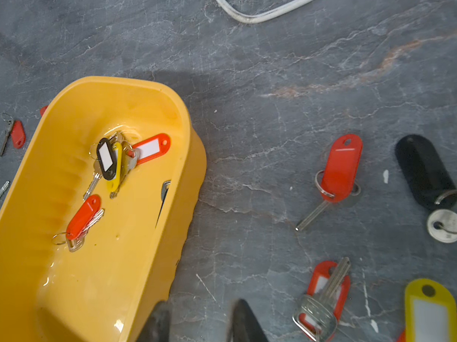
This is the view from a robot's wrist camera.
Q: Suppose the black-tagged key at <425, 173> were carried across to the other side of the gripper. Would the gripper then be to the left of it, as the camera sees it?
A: no
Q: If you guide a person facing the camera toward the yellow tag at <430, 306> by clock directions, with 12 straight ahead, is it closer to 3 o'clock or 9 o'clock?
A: 9 o'clock
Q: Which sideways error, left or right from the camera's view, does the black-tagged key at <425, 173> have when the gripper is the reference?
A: right
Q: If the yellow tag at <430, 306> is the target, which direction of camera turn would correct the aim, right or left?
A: right
